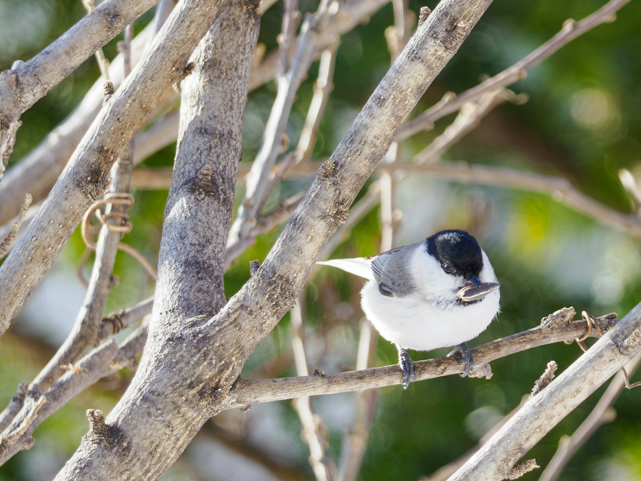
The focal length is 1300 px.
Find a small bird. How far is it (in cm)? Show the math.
Location: (429, 294)
Opposite edges: (323, 265), (499, 301)
Size in pixels = sqrt((499 - 323)**2 + (301 - 265)**2) = 180 px
Actual size ~ 9.8 cm
Depth = focal length * actual size / size in pixels = 1300 * 9.8 / 180 = 70.8 cm
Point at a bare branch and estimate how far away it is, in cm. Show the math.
Location: (423, 368)
Opposite edges: (224, 406), (615, 318)
Size in pixels = sqrt((615 - 224)**2 + (406 - 318)**2) = 401 px
Actual size ~ 16.4 cm
Depth = focal length * actual size / size in pixels = 1300 * 16.4 / 401 = 53.2 cm
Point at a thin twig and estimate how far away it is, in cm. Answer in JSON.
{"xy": [602, 12], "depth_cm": 63.7}
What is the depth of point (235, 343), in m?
0.49
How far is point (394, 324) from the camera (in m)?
0.70
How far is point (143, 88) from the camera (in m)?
0.54
